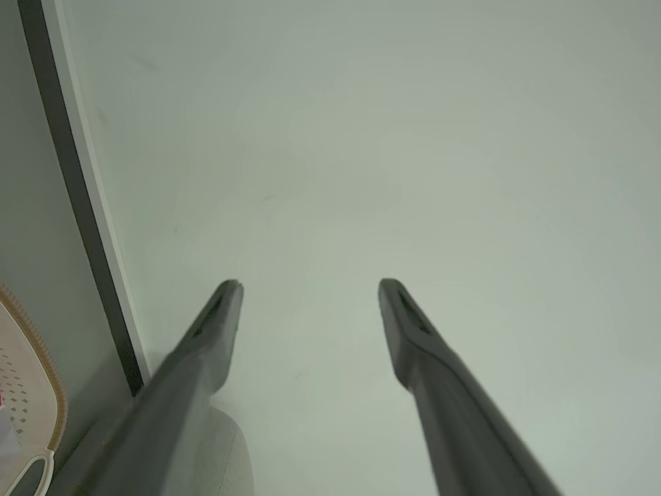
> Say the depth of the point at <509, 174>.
Close to 0.567 metres.
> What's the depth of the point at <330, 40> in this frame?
The camera is 0.488 metres from the point at <330, 40>.
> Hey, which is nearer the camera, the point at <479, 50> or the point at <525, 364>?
Looks like the point at <479, 50>.
